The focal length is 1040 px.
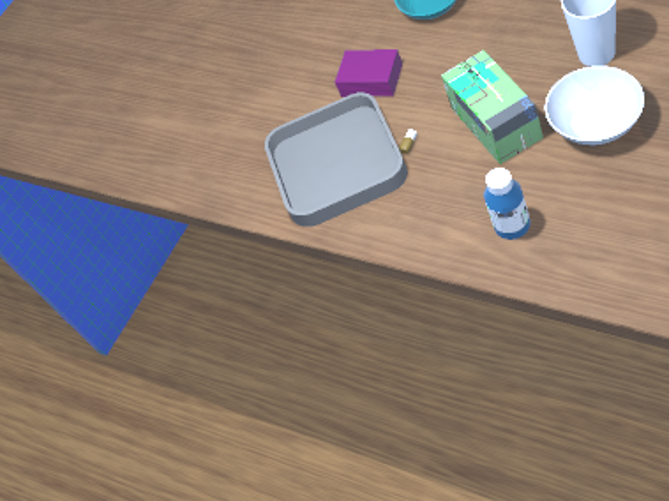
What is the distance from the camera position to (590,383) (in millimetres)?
1923

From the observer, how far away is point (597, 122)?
132.6 cm

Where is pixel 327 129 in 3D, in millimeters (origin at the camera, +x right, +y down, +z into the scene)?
(-10, -170, 1465)

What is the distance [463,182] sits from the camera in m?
1.344

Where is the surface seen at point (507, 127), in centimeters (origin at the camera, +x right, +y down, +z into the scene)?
(21.7, -15.4, 129.7)

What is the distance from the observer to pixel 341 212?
137.3cm

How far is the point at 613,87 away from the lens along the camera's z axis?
133.1 cm

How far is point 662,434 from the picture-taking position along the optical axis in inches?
71.95

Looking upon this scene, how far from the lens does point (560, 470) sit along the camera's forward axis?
185.2 centimetres

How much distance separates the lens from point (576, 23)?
131.6 centimetres

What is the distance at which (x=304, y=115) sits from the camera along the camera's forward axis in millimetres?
1460

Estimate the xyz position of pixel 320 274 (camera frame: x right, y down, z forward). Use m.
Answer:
(-0.029, 0.050, 2.254)
